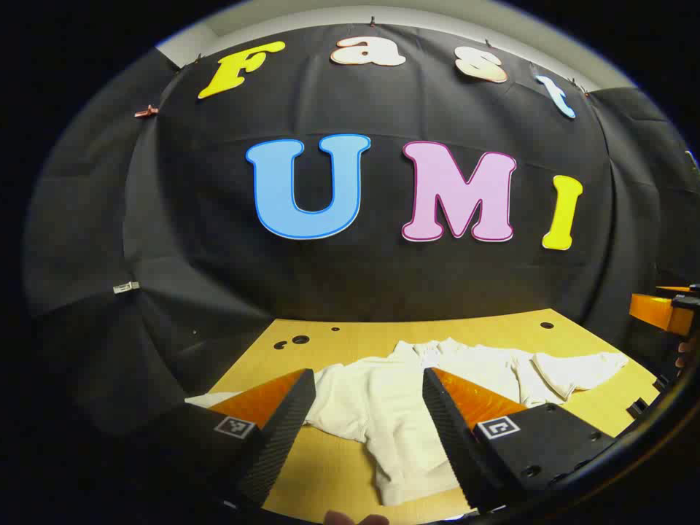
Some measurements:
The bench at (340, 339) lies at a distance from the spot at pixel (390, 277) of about 262 mm.
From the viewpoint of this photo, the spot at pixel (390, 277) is 685 mm away.
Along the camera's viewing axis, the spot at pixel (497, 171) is 525 mm out.
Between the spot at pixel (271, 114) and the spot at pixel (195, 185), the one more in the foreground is the spot at pixel (271, 114).
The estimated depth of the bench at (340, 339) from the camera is 676 mm.
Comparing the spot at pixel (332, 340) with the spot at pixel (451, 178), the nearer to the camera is the spot at pixel (451, 178).
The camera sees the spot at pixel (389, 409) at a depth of 363 mm.
